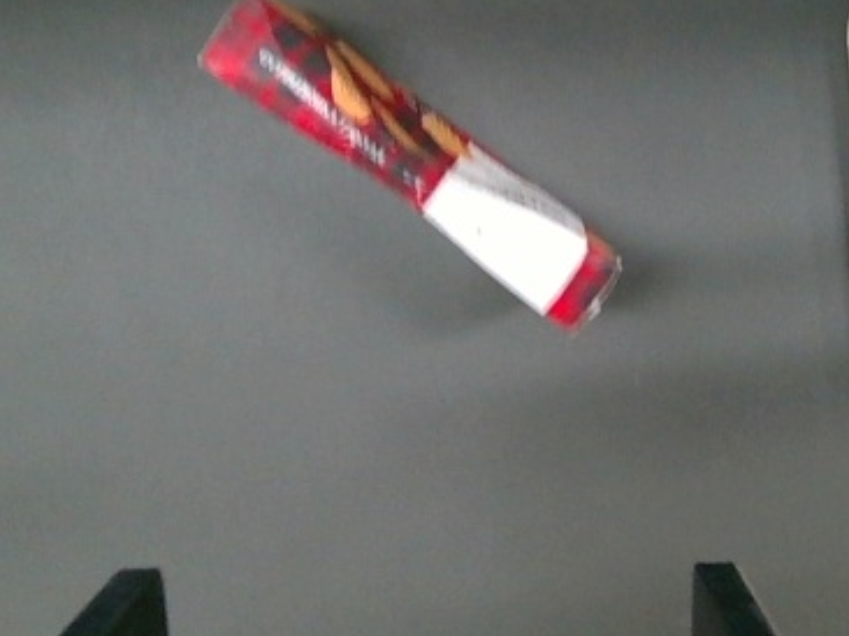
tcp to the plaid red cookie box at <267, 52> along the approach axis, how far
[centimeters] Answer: 25.8 centimeters
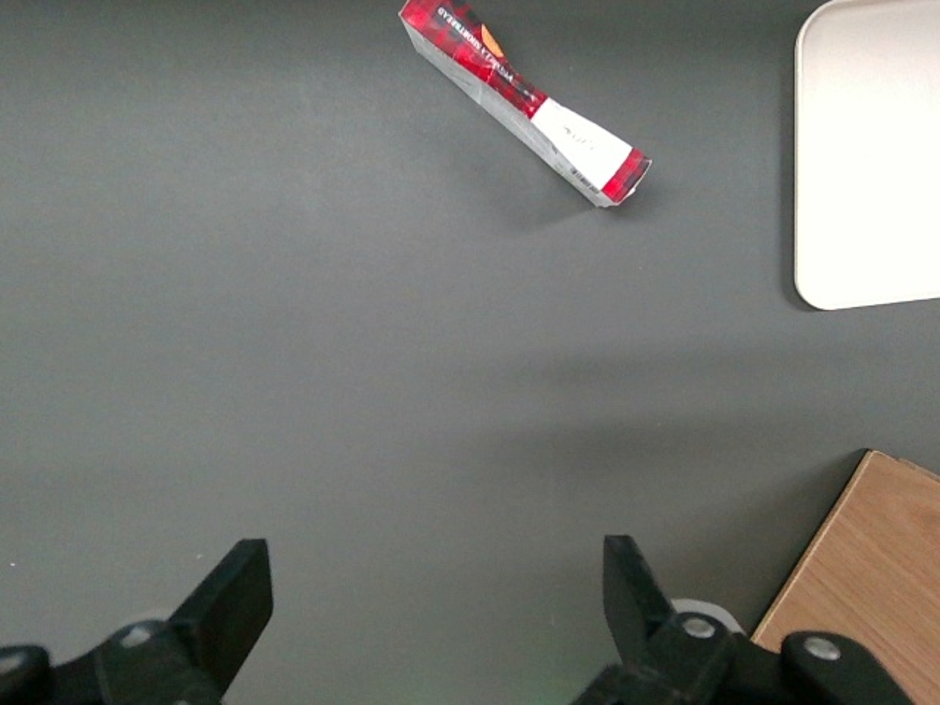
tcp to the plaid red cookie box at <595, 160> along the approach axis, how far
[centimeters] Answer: 28.5 centimeters
